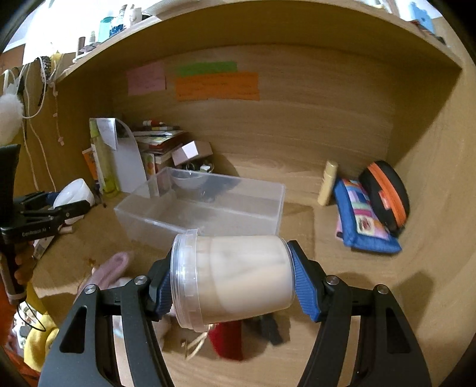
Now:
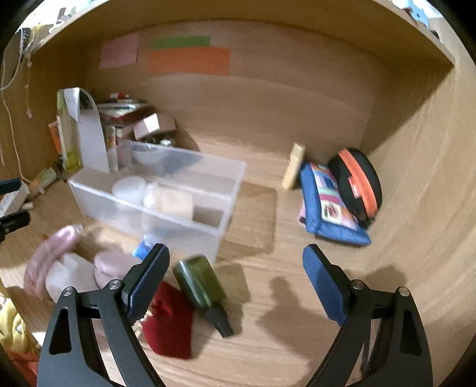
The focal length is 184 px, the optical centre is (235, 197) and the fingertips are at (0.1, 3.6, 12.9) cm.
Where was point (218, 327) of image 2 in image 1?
[269, 336]
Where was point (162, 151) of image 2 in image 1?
[203, 177]
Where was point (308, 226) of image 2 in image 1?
[345, 240]
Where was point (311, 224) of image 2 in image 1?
[348, 238]
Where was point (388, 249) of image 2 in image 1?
[418, 256]
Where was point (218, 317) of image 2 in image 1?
[270, 328]
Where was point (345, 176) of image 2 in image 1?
[375, 189]
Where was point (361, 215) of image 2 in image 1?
[392, 225]
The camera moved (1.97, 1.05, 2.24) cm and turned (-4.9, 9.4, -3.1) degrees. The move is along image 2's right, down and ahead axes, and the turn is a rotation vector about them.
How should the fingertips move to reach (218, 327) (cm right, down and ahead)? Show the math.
Same point in image 1: (269, 336)
Lens distortion: too large to triangulate
Depth ≈ 15.3 cm
Right of the camera ≈ -1.7 cm
Down from the camera ≈ 13.1 cm
From the fingertips = (right, down, depth) − fingertips = (-1.7, 13.1, 15.3) − (0.1, 3.6, 12.9) = (-1.8, 9.5, 2.4) cm
Between the fingers? no
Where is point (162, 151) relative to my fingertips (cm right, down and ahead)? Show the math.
Same point in image 1: (203, 177)
Lens distortion: too large to triangulate
Depth ≈ 32.4 cm
Right of the camera ≈ -13.7 cm
Down from the camera ≈ -8.8 cm
From the fingertips = (right, down, depth) − fingertips = (-13.7, -8.8, 32.4) − (0.1, 3.6, 12.9) = (-13.8, -12.4, 19.5) cm
Between the fingers? no
